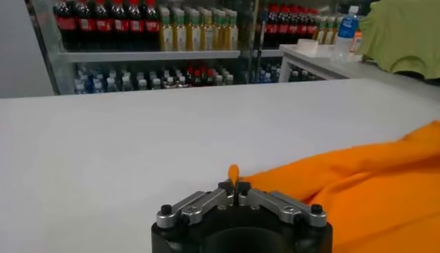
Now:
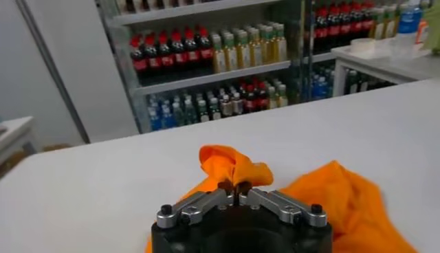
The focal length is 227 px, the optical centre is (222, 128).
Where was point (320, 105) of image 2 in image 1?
[270, 88]
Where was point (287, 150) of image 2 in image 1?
[236, 127]
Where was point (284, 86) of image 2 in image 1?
[231, 77]
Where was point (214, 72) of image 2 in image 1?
[159, 50]
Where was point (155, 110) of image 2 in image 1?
[83, 83]
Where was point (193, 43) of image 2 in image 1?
[137, 11]
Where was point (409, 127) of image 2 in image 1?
[352, 114]
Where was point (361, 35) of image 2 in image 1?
[306, 37]
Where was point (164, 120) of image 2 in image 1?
hidden
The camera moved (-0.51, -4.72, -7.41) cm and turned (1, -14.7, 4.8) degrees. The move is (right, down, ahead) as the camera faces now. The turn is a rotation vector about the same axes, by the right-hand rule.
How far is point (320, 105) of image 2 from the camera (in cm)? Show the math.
In image 1: (270, 88)
Lens distortion: small
With the camera's turn undone = (270, 88) rotated by (-1, 14.7, -4.8) degrees = (332, 82)
Parallax in y = 82 − 105 = -23 px
Pixels from centre = 82 − 128 = -46 px
Depth = (focal length × move down − pixels from centre × move ahead) ÷ parallax = (227 × (-4.72) − (-46) × (-7.41)) ÷ (-23) = (-1071.44 − 340.86) ÷ (-23) = -1412.3 ÷ (-23) = 61.4 cm
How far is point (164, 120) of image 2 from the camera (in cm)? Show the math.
In image 1: hidden, so can't triangulate
Depth by eye ≈ 131.3 cm
